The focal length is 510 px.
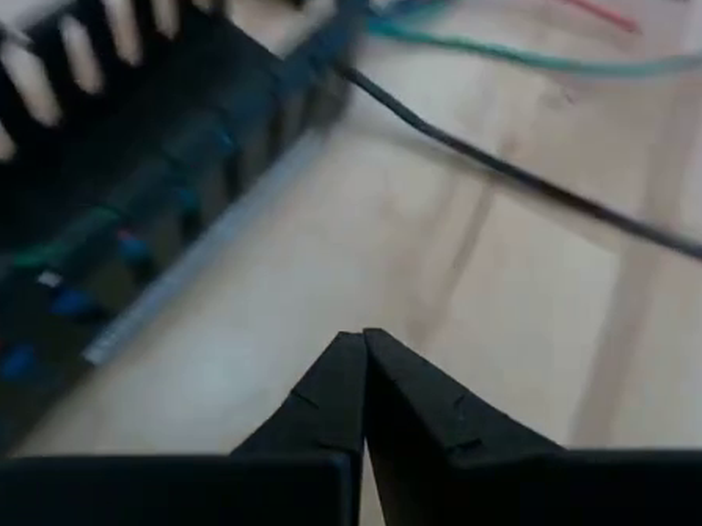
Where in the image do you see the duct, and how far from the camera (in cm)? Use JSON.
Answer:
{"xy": [54, 215], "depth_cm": 15.2}

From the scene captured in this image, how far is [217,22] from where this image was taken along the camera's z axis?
0.187 meters

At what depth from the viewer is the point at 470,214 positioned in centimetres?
18.1

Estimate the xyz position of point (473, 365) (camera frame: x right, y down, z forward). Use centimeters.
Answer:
(3.8, 3.2, 16.1)

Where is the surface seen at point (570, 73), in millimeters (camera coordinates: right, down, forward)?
(93, -80, 220)

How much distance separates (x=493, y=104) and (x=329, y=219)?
0.279ft

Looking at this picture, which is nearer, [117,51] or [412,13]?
[117,51]

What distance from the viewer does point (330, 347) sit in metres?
0.093

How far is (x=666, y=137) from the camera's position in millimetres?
218

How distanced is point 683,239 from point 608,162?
0.040 metres

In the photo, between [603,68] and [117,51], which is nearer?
[117,51]

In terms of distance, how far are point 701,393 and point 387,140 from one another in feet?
0.448

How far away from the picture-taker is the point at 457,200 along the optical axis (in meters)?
0.183

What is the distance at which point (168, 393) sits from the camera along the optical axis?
0.139 m

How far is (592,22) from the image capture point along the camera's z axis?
236 millimetres

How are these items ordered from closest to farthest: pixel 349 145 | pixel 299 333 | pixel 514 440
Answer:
pixel 514 440, pixel 299 333, pixel 349 145

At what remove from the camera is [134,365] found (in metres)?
0.139
